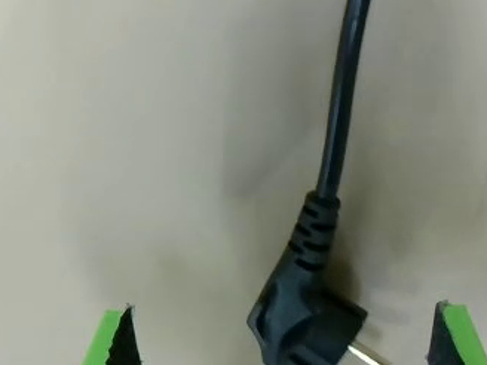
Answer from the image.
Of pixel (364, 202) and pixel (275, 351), pixel (275, 351) is higher.
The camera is 180 millimetres above the table.
